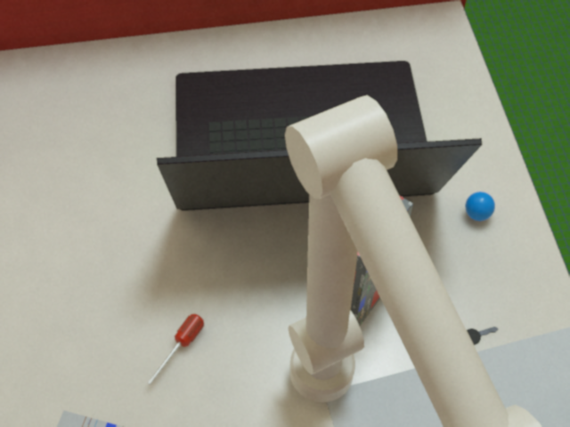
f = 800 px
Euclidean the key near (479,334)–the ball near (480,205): 173 millimetres.
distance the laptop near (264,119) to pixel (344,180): 599 millimetres.
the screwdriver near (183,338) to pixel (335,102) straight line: 429 millimetres.
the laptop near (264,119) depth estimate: 1160 millimetres.
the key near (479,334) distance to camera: 993 millimetres.
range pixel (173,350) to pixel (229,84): 431 millimetres.
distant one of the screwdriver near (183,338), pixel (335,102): Pixel (335,102).
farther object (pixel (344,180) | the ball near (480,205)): The ball near (480,205).
